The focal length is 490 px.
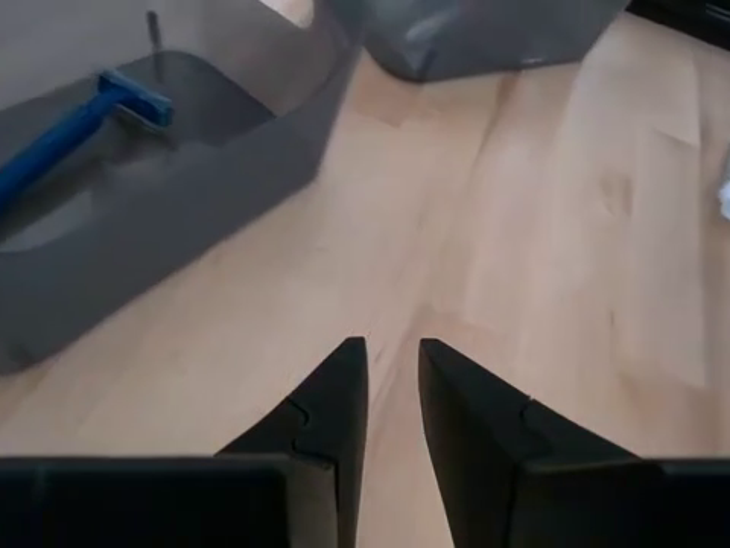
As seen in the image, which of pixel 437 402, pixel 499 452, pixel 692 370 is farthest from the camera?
pixel 692 370

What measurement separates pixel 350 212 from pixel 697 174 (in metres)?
0.235

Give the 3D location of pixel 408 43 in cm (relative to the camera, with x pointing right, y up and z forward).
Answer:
(2.6, 13.8, 29.6)

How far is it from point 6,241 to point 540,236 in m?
0.241

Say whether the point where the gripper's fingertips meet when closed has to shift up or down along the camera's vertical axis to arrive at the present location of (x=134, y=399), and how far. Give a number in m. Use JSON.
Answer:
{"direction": "down", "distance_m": 0.024}

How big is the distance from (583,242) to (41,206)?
0.843ft

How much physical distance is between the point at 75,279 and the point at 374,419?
4.44 inches

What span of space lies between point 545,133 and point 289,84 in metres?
0.161

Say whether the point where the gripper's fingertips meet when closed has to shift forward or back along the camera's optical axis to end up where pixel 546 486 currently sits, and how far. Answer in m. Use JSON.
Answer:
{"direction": "back", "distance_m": 0.059}

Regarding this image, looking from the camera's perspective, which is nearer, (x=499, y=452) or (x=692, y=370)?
(x=499, y=452)

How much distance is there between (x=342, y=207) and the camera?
0.238 meters

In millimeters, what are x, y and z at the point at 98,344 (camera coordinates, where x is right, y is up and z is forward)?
(-98, -26, 177)

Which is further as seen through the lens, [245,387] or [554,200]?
[554,200]

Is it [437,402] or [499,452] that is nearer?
[499,452]

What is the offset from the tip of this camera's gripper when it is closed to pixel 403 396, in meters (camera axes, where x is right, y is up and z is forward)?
(0.008, -0.027, 0.082)

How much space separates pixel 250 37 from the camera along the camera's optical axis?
0.246 metres

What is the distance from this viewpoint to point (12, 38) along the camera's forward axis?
21.1 centimetres

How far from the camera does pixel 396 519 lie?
16.5 cm

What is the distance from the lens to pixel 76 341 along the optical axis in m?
0.176

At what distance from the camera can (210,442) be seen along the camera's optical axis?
0.547 ft

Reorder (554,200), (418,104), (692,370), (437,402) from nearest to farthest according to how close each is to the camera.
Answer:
(437,402)
(692,370)
(554,200)
(418,104)

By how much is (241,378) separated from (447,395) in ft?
0.386

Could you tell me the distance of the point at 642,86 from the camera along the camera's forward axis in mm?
365

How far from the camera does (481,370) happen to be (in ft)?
0.286

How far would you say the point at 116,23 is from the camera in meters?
0.245

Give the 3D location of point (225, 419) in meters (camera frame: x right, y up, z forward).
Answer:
(-0.049, -0.051, 0.172)

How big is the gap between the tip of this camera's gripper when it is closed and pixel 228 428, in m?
0.089
